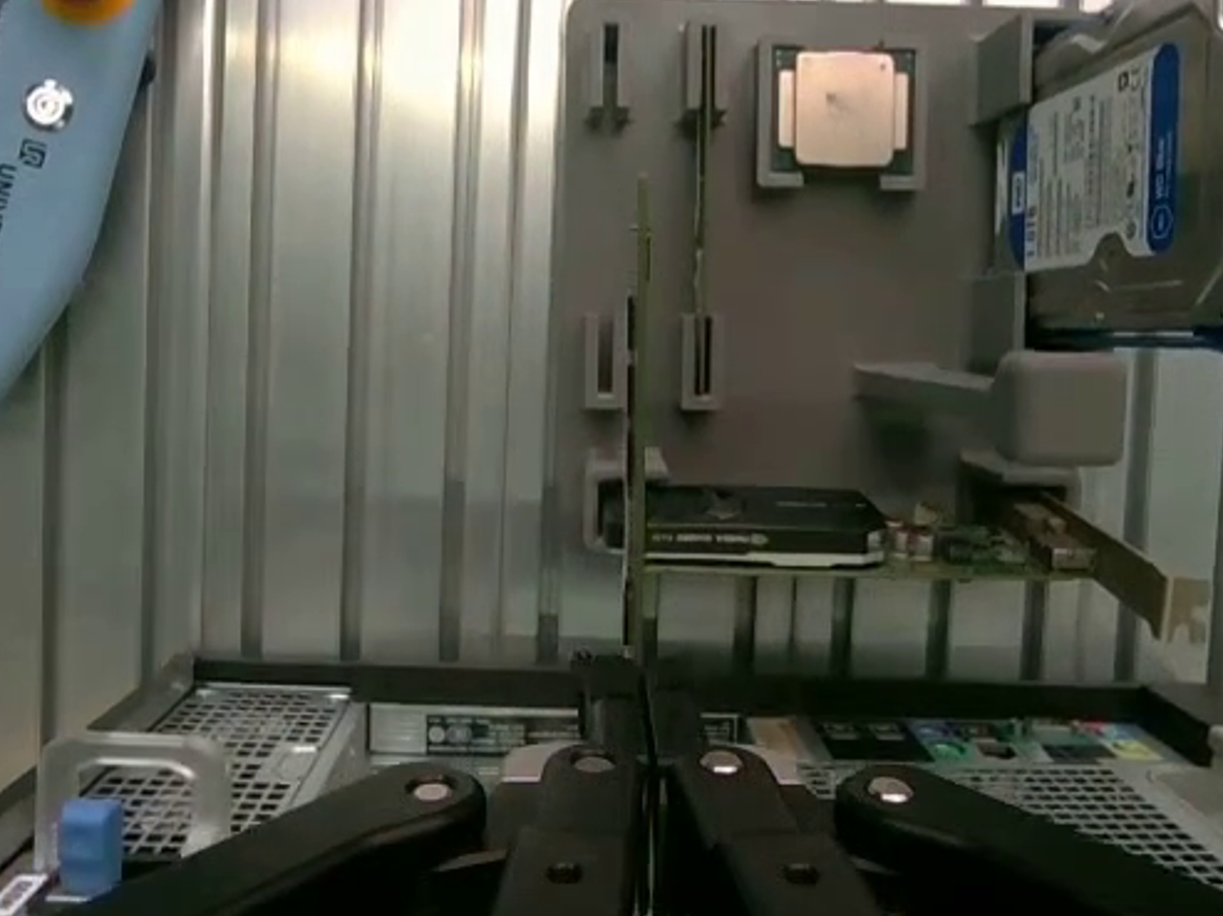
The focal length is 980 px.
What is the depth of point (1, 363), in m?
0.351
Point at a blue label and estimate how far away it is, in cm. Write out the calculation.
Position in the image: (1169, 63)
Endpoints: (1159, 252), (1166, 46)
Span in the image = √((1166 - 1159)² + (252 - 46)²) = 206 px
Physical span ≈ 5.8 cm
Depth = focal length · physical span / span in the image = 980 · 5.8 / 206 = 27.6 cm
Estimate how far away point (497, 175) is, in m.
0.387
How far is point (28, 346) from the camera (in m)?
0.353
